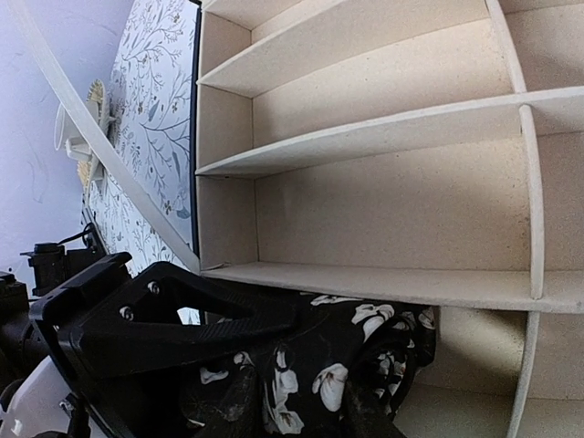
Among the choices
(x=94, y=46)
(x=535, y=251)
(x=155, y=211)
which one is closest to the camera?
(x=535, y=251)

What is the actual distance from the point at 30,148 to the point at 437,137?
2.356 ft

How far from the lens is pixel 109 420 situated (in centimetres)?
9.9

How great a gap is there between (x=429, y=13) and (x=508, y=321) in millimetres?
142

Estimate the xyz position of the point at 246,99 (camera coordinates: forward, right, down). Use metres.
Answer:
(0.206, -0.033, -0.082)

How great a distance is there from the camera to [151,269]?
0.131 m

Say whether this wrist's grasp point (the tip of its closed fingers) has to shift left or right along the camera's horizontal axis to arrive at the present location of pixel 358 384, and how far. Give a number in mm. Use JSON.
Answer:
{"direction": "right", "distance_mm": 17}

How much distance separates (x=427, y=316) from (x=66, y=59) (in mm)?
708

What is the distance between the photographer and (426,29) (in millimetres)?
124

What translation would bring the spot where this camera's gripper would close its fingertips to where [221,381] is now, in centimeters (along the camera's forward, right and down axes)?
(0.5, -2.7, 0.6)

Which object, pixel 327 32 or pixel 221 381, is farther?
pixel 327 32

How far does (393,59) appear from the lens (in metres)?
0.142

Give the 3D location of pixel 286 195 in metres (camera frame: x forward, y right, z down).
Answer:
(0.191, -0.004, -0.013)

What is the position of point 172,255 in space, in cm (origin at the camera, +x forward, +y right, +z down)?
(29.8, -12.3, 3.9)

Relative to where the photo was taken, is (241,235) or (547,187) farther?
(241,235)

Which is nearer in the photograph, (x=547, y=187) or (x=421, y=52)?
(x=547, y=187)

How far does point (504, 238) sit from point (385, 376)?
76mm

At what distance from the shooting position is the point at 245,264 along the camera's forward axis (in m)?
0.193

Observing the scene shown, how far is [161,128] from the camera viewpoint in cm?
31.2

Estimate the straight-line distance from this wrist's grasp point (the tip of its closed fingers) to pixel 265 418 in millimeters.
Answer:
21

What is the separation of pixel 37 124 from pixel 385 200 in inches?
26.76

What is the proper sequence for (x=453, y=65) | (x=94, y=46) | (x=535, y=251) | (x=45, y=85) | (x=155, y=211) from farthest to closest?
(x=94, y=46) → (x=45, y=85) → (x=155, y=211) → (x=453, y=65) → (x=535, y=251)

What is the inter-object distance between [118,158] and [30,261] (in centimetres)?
39.9

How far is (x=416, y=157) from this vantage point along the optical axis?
13.7cm

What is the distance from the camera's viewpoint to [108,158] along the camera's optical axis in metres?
0.135

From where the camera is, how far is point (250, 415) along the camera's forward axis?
6.5 cm

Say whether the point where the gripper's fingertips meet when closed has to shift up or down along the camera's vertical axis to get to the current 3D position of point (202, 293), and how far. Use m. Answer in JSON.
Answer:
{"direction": "up", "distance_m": 0.019}
